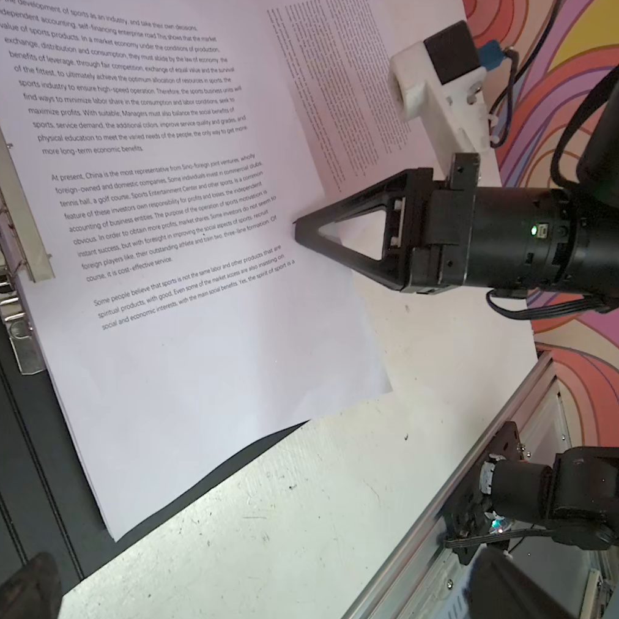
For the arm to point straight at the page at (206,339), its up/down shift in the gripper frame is 31 mm down.
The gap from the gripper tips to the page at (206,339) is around 188 mm.
